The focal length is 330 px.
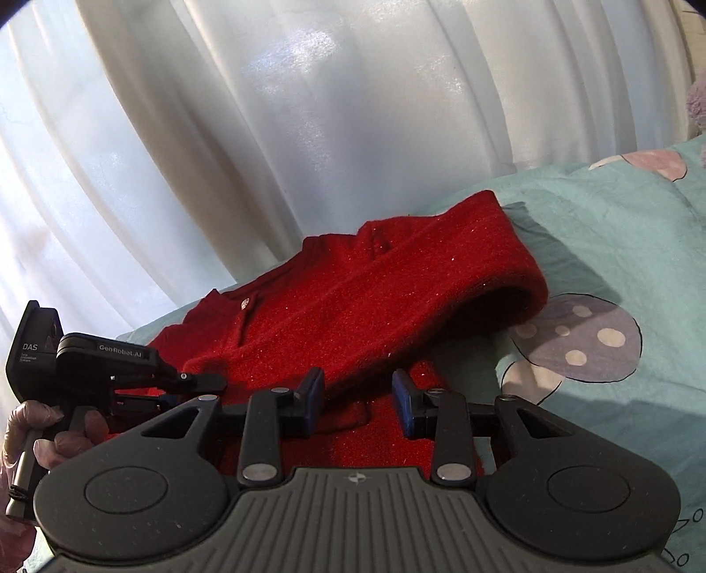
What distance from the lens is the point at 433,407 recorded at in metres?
0.091

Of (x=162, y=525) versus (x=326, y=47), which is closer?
(x=162, y=525)

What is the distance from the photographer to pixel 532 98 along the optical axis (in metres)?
0.336

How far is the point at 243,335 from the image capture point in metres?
0.380

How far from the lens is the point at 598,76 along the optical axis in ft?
0.909

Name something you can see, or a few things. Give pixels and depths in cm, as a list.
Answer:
- teal mushroom-print bedsheet (618, 247): 19.9 cm

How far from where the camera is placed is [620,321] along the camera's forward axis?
170 millimetres

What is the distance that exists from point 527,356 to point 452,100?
35.6 cm

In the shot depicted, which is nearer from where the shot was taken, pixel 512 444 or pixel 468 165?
pixel 512 444

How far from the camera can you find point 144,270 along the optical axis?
1.945ft

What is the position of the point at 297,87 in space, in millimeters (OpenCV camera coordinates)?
(-85, -296, 384)

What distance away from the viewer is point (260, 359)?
30.3 centimetres

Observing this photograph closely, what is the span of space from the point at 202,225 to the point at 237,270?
10.7 cm

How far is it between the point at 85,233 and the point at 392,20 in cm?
71.9

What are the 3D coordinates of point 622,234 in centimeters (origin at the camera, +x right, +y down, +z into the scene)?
(21.8, -5.3, 20.2)

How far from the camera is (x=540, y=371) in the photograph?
176 millimetres

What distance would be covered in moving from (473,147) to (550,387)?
372mm

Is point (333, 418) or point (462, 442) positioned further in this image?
point (333, 418)
